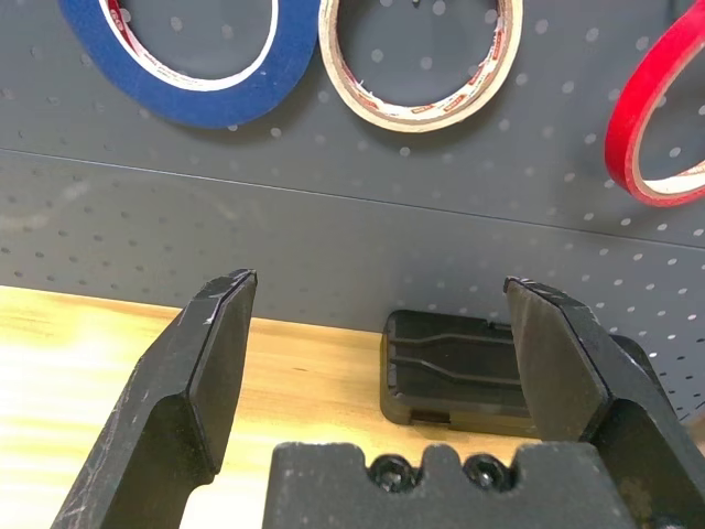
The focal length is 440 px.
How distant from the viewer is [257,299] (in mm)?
336

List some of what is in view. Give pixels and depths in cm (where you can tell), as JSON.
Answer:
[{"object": "small black block", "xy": [452, 380], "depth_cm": 29.5}, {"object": "red ring", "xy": [661, 122]}]

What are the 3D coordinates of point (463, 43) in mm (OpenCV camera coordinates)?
(58, -105, 207)

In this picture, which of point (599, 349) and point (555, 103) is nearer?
point (599, 349)

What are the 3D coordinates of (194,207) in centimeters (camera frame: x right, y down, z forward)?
(-9.5, -3.6, 28.2)

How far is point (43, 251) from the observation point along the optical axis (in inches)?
12.41

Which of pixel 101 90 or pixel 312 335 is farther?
pixel 312 335

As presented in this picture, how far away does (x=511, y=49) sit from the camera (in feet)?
0.630

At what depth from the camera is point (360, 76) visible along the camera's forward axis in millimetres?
219

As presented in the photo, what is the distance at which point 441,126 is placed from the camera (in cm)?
21.9

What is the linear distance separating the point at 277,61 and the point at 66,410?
249 mm

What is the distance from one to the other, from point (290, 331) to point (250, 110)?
0.181m

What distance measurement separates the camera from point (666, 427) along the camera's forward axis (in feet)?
0.232

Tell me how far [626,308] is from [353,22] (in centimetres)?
28.2

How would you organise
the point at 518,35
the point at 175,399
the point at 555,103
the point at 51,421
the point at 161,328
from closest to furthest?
the point at 175,399 < the point at 518,35 < the point at 555,103 < the point at 51,421 < the point at 161,328

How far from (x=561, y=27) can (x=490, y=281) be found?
0.165 metres

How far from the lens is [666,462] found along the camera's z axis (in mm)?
68

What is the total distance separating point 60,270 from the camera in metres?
0.327
